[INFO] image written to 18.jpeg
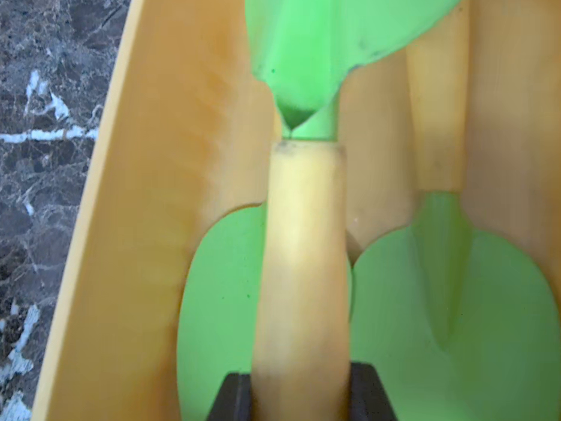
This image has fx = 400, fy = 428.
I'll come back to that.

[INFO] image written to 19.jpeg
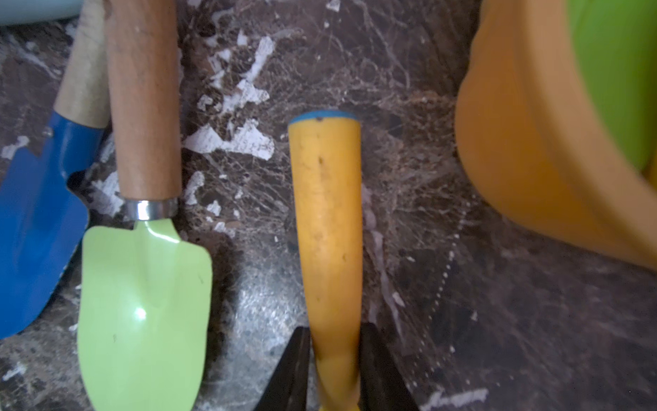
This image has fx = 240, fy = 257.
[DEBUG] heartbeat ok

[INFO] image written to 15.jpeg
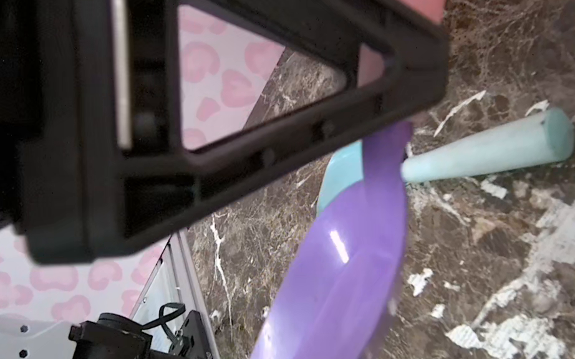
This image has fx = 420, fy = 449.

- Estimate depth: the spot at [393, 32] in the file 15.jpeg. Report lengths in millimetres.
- 90 mm
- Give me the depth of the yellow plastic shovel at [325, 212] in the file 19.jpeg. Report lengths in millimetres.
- 76 mm
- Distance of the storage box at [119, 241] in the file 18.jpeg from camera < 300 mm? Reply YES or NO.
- YES
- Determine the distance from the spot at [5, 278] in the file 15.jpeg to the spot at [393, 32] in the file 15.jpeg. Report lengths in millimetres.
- 742 mm
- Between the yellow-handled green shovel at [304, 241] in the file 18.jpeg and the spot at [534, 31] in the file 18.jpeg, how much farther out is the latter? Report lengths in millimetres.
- 71 mm
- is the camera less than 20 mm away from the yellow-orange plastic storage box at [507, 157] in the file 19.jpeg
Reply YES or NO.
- NO
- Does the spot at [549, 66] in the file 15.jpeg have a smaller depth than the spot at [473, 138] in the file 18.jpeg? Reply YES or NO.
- NO
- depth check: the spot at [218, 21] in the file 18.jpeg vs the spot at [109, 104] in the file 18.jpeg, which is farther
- the spot at [218, 21] in the file 18.jpeg
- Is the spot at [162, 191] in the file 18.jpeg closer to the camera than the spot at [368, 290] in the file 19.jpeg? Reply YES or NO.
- NO
